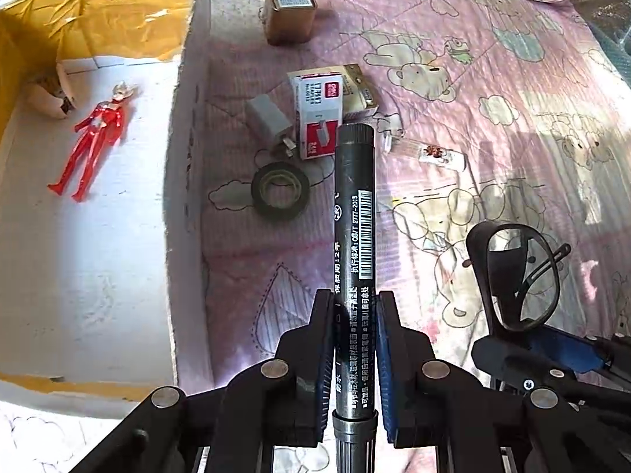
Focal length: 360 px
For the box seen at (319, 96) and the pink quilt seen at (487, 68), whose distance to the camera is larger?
pink quilt

